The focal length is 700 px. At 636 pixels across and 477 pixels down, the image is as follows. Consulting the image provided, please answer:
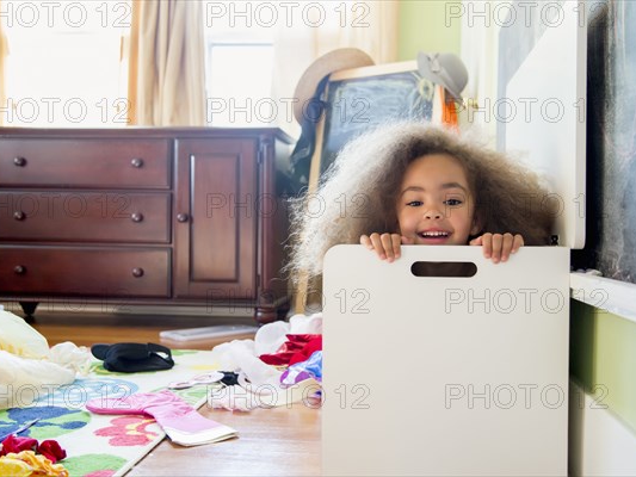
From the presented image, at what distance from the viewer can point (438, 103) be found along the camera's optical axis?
8.63 feet

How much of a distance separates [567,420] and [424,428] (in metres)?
0.21

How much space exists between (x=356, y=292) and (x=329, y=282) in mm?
44

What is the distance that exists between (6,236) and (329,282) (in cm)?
212

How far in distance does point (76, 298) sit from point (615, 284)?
7.70 feet

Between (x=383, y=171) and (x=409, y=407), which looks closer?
(x=409, y=407)

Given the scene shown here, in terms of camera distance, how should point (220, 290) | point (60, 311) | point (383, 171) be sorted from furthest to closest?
point (60, 311), point (220, 290), point (383, 171)

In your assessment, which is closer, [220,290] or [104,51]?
[220,290]

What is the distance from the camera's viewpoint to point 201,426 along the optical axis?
4.30ft

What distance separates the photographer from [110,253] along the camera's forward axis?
2739mm

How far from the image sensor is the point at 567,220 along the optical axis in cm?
111

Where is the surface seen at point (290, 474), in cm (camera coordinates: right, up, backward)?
(-4, -37, -109)

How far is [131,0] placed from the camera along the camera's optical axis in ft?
10.4

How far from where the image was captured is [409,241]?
1.28m

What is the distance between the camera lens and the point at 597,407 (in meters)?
0.97

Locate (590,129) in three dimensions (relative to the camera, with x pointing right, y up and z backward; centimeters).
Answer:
(43, 17, -110)

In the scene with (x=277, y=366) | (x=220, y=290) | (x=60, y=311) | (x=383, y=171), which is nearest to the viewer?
(x=383, y=171)

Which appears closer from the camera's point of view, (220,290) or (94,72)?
(220,290)

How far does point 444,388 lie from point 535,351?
147 mm

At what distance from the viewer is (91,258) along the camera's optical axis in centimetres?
275

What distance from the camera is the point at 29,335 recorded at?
171 cm

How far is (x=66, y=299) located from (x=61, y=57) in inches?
50.0

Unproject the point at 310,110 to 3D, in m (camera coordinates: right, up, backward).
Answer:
(-0.03, 0.53, -2.89)
